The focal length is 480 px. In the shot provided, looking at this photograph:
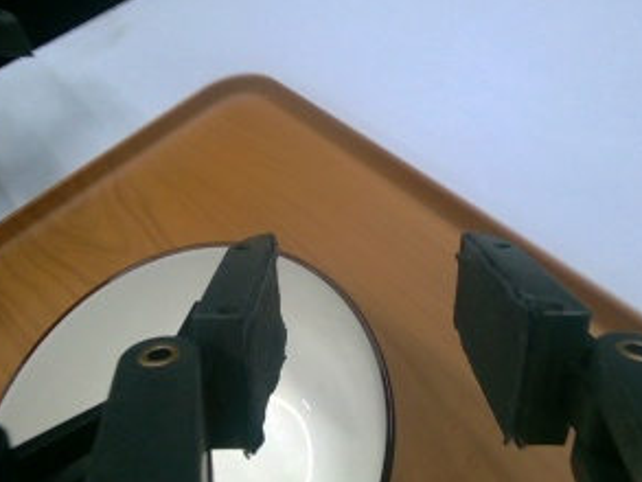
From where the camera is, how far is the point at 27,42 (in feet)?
0.89

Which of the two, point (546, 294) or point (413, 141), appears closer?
point (546, 294)

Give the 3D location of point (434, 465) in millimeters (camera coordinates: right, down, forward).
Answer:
(39, 78, 164)

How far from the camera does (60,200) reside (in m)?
0.28

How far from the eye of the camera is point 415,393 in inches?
7.05

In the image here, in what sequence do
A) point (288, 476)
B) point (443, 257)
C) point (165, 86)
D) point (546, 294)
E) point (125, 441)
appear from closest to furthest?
point (125, 441) → point (546, 294) → point (288, 476) → point (443, 257) → point (165, 86)

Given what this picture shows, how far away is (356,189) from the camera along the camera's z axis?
24.1 centimetres

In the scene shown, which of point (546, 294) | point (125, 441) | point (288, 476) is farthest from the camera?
point (288, 476)

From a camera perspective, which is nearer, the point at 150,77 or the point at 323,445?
the point at 323,445

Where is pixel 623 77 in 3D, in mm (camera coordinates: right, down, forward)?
(163, -88, 253)

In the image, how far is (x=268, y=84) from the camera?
293 mm

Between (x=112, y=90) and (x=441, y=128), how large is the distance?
0.779 ft

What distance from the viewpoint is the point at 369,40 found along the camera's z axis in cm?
31.7

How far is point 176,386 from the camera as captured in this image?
62 mm

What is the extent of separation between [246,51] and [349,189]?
16.0 centimetres

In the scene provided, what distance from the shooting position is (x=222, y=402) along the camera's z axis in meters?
0.07

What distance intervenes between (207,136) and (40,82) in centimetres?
18.1

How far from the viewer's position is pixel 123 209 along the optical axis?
0.27 metres

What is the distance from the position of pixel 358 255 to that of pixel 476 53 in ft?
0.52

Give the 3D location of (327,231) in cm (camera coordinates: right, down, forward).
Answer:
(0.3, -0.5, 23.0)

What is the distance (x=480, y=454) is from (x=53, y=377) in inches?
5.62
